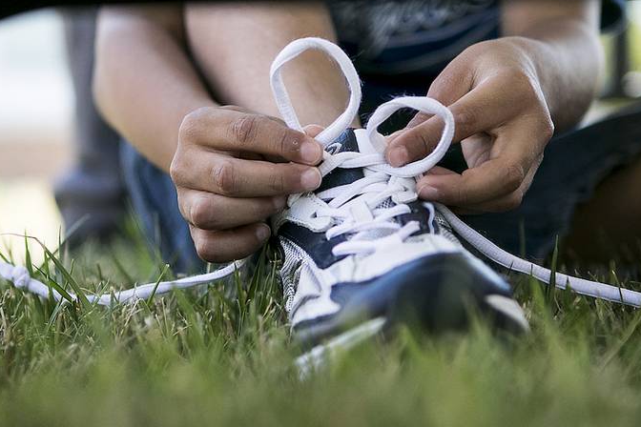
Quick check: the white sneaker wider than 42 millimetres? (yes/no)
Answer:
yes
the depth at the white sneaker in mm? No need to be exact. Don't use digits.
Answer:
five hundred fifty-one millimetres
